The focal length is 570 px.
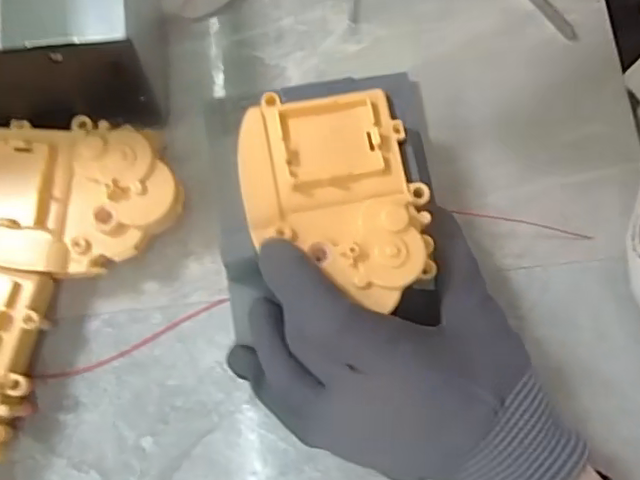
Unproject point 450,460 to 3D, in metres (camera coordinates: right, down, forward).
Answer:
(0.053, 0.090, 0.235)

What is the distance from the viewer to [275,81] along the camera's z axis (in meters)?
0.31

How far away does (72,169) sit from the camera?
0.852 feet

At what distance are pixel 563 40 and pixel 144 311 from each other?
26.8 centimetres

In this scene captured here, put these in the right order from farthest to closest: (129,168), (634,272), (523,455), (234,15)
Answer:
(234,15), (634,272), (129,168), (523,455)

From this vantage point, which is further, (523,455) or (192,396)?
(192,396)

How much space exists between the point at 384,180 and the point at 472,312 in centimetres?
6.5

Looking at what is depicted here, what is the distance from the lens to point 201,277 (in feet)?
0.93

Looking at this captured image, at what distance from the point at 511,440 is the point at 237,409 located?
123mm

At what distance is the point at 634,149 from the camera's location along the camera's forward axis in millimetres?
313

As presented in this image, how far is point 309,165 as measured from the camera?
0.788 ft

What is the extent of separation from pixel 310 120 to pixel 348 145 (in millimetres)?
19

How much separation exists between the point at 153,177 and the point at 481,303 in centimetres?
15.5

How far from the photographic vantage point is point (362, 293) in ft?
0.74

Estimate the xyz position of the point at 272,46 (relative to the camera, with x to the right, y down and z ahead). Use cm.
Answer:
(-2.6, -10.6, 31.7)

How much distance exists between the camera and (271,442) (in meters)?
0.27

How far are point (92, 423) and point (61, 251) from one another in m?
0.08

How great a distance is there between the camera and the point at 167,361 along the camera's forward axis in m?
0.27

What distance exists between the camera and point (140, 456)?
262 millimetres

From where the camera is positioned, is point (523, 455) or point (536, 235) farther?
point (536, 235)

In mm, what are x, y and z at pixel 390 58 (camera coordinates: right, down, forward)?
(38, -98, 317)

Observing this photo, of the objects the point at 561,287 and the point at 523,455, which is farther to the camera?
the point at 561,287

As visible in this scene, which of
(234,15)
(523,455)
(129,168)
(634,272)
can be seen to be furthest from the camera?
(234,15)
